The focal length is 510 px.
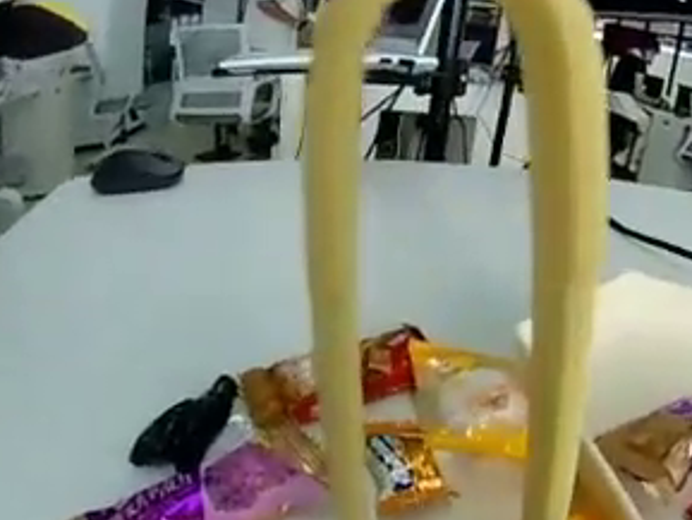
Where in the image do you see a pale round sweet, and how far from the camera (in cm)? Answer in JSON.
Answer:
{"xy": [477, 403], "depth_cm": 16.6}

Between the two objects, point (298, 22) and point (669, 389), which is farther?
point (298, 22)

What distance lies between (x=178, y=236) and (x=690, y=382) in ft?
1.115

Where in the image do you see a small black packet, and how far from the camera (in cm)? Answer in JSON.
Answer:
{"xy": [187, 422], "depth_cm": 17.1}

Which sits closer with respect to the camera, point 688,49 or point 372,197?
point 372,197

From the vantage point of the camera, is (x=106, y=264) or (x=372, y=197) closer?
(x=106, y=264)

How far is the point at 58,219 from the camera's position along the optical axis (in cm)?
40.4

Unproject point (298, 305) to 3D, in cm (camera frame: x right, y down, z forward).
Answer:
(-2.6, 2.3, 26.6)

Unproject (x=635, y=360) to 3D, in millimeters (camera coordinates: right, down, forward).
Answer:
(141, 47, 214)

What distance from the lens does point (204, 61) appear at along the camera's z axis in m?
2.533

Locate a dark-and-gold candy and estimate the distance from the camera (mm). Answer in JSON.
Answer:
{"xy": [403, 468], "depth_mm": 152}

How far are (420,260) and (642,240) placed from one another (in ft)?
0.688

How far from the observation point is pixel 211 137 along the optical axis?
3844 millimetres

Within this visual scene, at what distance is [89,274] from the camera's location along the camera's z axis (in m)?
0.301

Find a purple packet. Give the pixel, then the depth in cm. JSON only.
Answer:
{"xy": [183, 518], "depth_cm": 12.4}

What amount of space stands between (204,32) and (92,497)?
264.2 cm

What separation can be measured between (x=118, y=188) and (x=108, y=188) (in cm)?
1.1

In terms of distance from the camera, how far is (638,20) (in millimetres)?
4637

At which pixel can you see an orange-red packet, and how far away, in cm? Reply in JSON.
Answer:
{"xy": [389, 365], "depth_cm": 19.7}

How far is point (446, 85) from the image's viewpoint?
74.7cm

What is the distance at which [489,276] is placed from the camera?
307 millimetres

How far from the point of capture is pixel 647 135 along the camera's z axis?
353.2cm
